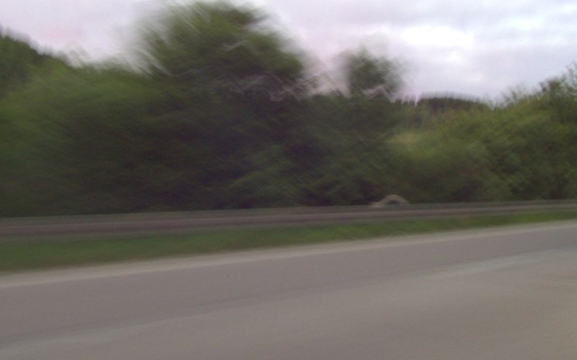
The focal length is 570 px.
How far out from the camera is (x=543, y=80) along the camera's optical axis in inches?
1471

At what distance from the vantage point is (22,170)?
16010 millimetres

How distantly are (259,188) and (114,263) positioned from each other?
8.30 m

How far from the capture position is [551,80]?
3745 cm

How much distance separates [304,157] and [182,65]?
20.1 feet

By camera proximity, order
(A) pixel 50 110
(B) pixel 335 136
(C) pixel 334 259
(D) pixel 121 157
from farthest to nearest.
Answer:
(B) pixel 335 136, (D) pixel 121 157, (A) pixel 50 110, (C) pixel 334 259

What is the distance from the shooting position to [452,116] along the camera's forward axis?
105 ft

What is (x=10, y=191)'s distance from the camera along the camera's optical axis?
13265 millimetres

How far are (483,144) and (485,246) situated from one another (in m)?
18.7

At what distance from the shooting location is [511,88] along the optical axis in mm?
33531

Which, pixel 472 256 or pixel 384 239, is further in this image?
pixel 384 239

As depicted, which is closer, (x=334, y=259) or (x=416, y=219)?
(x=334, y=259)

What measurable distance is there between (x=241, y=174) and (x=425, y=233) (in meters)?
6.20

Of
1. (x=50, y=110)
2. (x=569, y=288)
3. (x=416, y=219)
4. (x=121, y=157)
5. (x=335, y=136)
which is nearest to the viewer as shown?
(x=569, y=288)

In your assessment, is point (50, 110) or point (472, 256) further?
point (50, 110)

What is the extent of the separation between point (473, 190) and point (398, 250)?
16.0 meters

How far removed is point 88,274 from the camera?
28.6ft

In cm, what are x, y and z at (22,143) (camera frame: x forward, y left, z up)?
(1500, 726, 96)

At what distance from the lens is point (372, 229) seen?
612 inches

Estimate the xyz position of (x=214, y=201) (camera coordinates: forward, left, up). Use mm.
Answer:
(20763, 2743, -775)

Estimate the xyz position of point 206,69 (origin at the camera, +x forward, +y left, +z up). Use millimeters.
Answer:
(17296, 2524, 3262)

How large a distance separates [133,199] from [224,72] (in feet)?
16.1

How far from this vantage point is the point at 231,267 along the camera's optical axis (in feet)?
32.0
